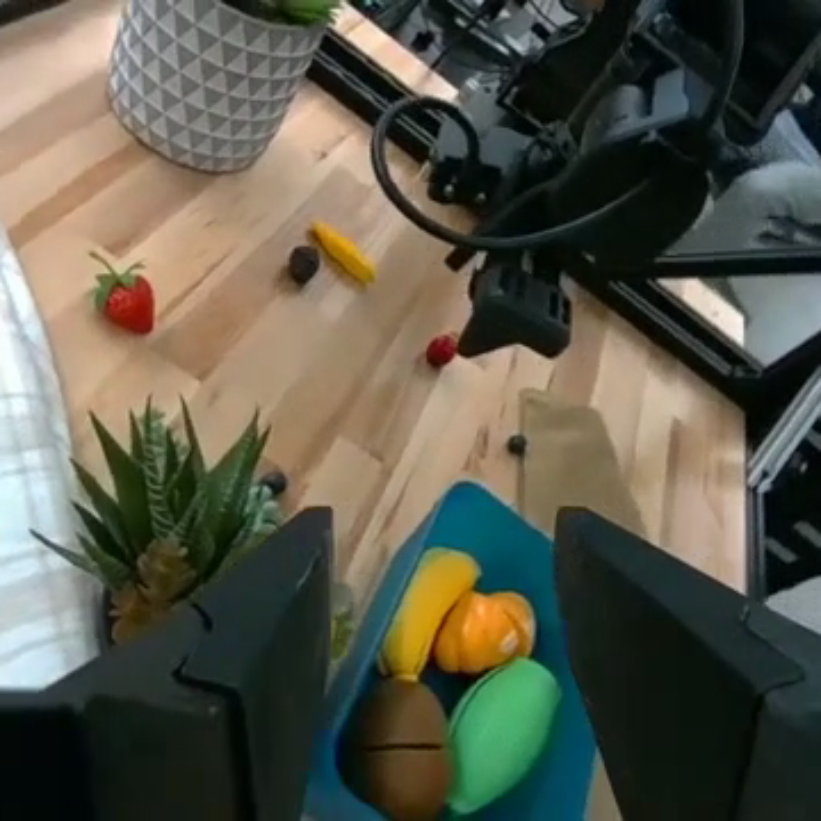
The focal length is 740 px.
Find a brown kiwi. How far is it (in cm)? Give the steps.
Location: (400, 742)
Edge pixels: (350, 750), (448, 750)
Size in pixels = 448 - 350 = 98 px
Physical size ≈ 4.6 cm
Distance = focal length × physical size / size in pixels = 740 × 4.6 / 98 = 34.7 cm
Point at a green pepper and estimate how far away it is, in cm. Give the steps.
Location: (505, 721)
Edge pixels: (454, 710), (532, 765)
Size in pixels = √((532 - 454)² + (765 - 710)²) = 95 px
Physical size ≈ 4.8 cm
Distance = focal length × physical size / size in pixels = 740 × 4.8 / 95 = 37.4 cm
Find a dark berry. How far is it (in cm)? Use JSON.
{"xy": [306, 267], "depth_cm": 54.5}
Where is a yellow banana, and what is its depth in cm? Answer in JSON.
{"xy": [434, 607], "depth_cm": 41.1}
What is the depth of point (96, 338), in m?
0.437
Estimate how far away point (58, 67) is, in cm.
54.5
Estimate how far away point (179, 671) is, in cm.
6.0
